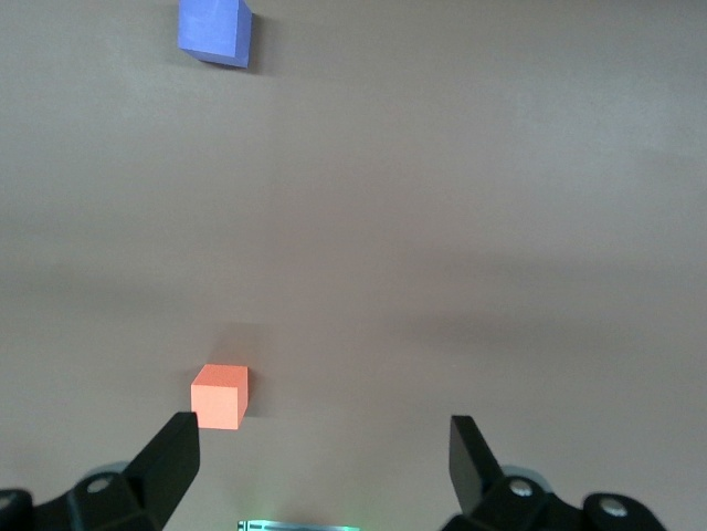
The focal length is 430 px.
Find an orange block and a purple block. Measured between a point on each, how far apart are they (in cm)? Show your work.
Orange block: pixel (220, 396), depth: about 55.2 cm
Purple block: pixel (215, 28), depth: about 44.0 cm
Difference in the image plane: about 41.7 cm
Depth difference = 55.2 - 44.0 = 11.2 cm
Distance = sqrt(difference in the image plane^2 + depth difference^2) = sqrt(41.7^2 + 11.2^2) = 43.2 cm
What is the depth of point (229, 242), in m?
0.559
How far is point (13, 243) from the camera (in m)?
0.550
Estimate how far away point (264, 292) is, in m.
0.578
